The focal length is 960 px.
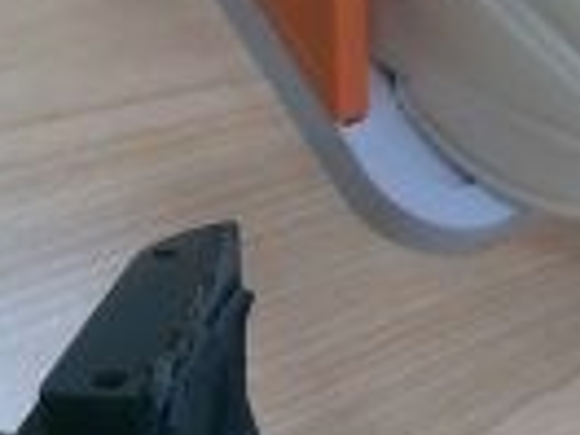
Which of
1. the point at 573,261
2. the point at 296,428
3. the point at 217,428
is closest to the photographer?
the point at 217,428

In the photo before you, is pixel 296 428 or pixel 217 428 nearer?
pixel 217 428

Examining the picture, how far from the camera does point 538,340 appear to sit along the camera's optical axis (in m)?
0.191

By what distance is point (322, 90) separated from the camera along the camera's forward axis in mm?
185

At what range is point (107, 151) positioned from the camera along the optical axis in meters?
0.183

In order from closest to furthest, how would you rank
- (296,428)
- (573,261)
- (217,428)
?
(217,428)
(296,428)
(573,261)

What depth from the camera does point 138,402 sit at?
0.232ft

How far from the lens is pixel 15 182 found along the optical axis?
176 mm

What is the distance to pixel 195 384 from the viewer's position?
8.1cm

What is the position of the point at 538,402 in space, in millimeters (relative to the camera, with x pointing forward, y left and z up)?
(185, -50, -37)

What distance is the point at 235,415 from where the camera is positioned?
0.097m

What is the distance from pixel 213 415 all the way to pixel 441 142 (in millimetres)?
111

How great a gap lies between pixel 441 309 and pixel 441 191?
0.93 inches

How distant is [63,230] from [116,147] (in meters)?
0.020

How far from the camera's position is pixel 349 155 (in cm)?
18.6

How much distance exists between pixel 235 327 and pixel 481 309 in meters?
0.105

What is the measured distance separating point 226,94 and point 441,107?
0.143 ft

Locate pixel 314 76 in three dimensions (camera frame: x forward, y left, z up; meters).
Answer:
(0.185, -0.005, 0.027)

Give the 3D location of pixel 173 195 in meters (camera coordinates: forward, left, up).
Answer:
(0.183, 0.021, 0.004)

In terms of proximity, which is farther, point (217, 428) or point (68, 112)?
point (68, 112)

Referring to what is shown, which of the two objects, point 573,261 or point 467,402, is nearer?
point 467,402

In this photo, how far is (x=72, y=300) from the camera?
0.554ft

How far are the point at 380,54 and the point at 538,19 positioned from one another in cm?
3.8
